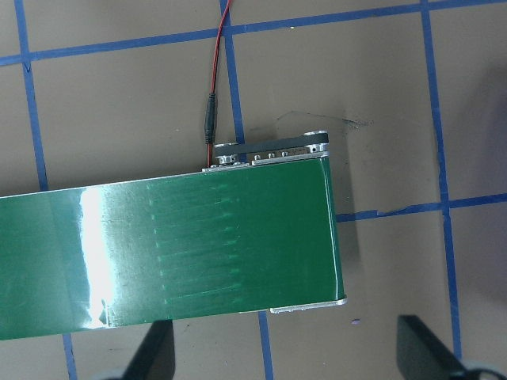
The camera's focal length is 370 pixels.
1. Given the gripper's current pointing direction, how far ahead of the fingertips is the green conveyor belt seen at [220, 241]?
about 224 mm
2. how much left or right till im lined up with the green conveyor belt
49 mm to the left
